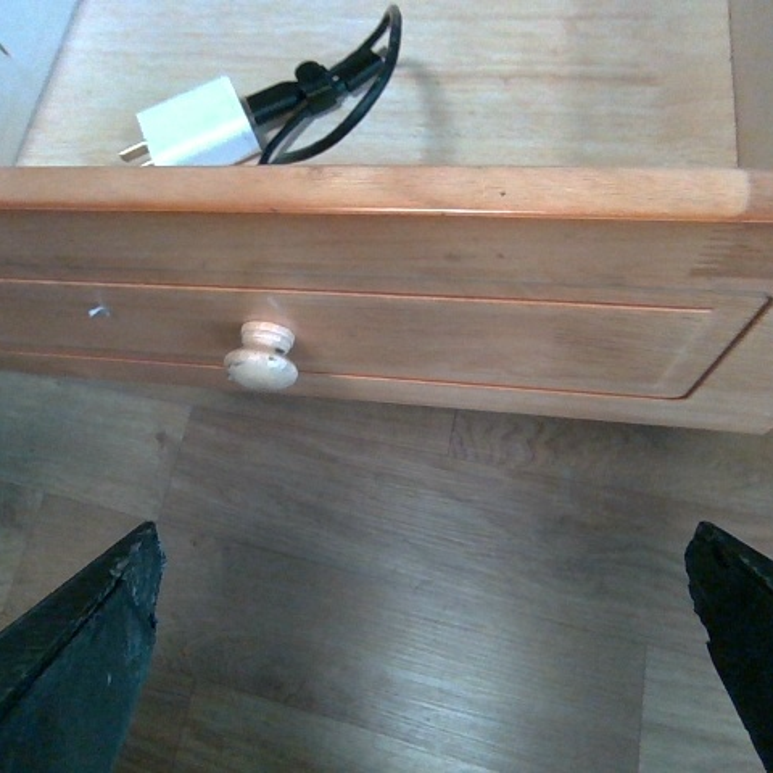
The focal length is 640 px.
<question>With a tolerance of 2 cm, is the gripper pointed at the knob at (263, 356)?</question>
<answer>No</answer>
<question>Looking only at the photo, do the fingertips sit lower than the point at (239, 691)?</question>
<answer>No</answer>
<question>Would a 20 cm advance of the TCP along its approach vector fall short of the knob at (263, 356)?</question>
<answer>No</answer>
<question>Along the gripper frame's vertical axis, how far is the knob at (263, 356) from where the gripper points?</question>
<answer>Down by 2.4 cm</answer>
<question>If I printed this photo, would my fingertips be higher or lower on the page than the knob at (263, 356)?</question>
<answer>Lower</answer>
